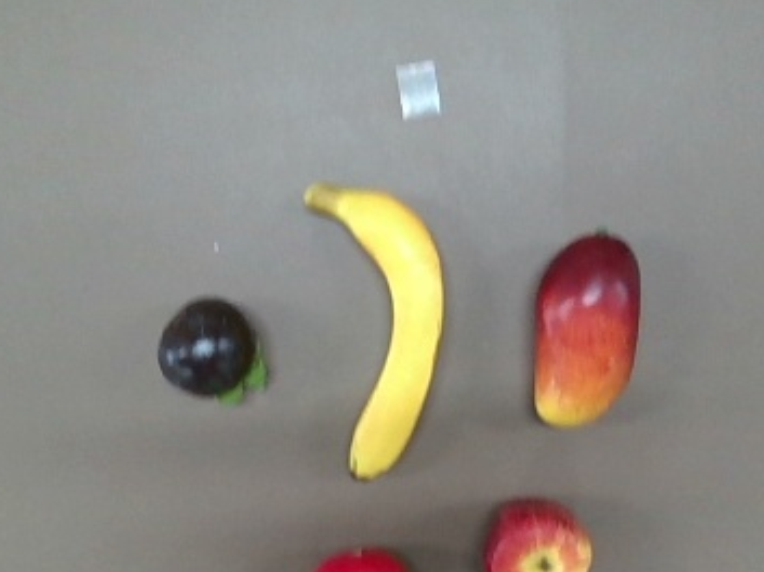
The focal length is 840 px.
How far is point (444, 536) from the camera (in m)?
0.58
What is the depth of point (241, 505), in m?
0.58
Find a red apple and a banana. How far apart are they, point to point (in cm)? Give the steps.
Red apple: at (539, 553), depth ≈ 50.9 cm
Banana: at (390, 230), depth ≈ 50.9 cm
Offset in the image plane ≈ 21.6 cm
Depth offset = 50.9 - 50.9 = 0.0 cm
Straight-line distance = √(offset in the image plane² + depth offset²) = √(21.6² + 0.0²) = 21.6 cm
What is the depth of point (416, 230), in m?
0.51
